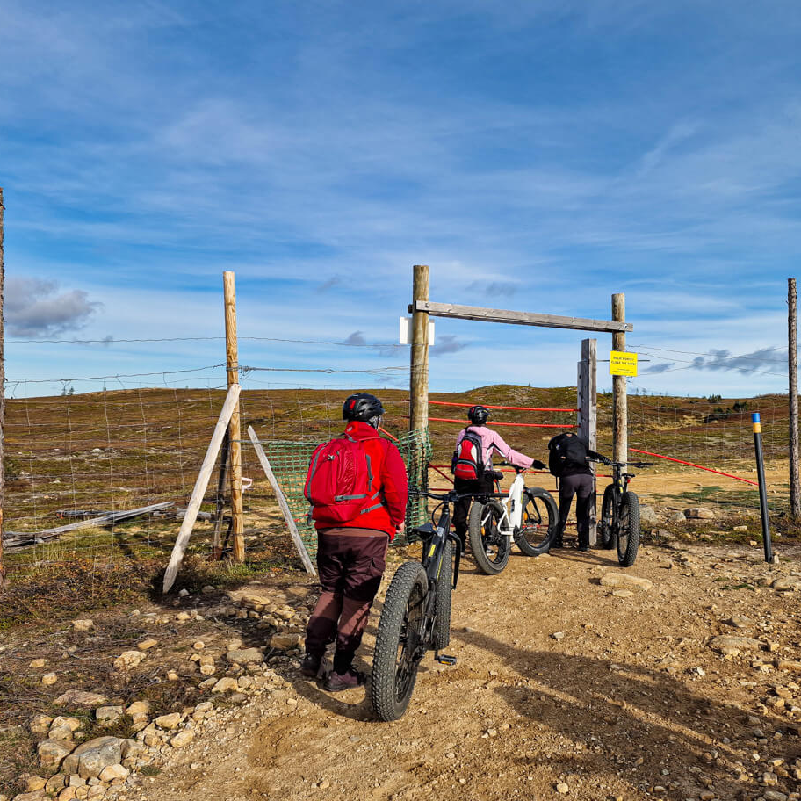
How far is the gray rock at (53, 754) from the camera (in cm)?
415.6
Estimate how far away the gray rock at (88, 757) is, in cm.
403.5
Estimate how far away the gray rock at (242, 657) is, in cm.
577.3
